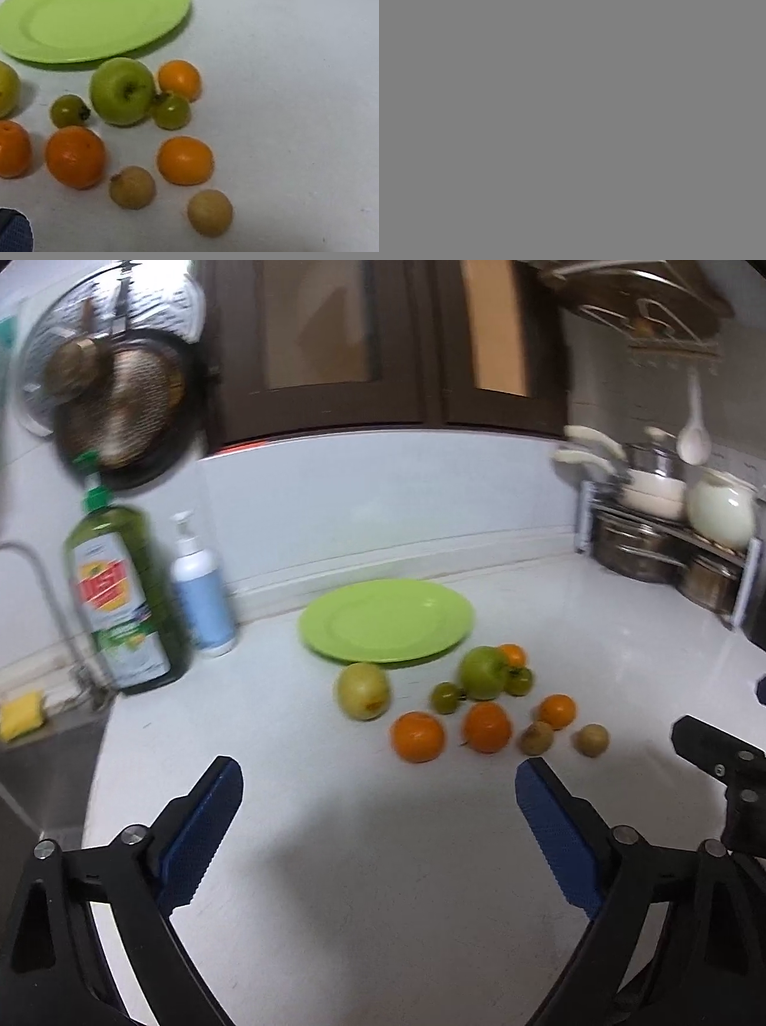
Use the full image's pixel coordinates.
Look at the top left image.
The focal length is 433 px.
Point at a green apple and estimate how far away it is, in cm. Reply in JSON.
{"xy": [123, 89], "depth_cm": 30.1}
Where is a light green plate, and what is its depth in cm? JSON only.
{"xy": [92, 15], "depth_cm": 45.9}
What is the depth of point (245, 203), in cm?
26.5
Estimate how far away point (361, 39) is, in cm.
43.0
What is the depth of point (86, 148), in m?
0.261
